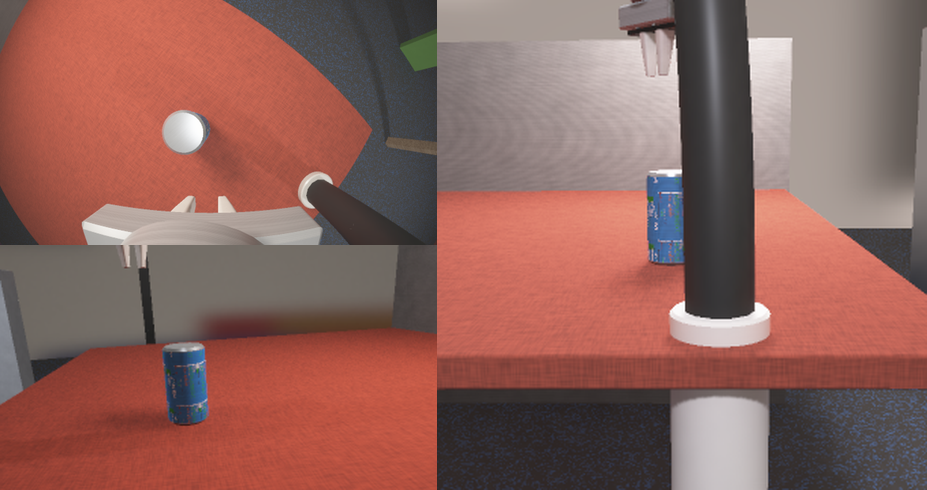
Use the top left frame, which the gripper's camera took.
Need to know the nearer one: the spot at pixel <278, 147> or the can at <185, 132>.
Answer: the can at <185, 132>
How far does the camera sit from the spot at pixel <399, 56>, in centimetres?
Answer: 101.4 cm
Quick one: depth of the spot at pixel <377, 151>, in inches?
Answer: 40.4 in
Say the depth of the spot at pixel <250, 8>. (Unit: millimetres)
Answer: 1021 mm
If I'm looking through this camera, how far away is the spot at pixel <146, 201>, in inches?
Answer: 15.2 in
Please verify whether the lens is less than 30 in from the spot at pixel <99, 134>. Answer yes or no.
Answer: yes
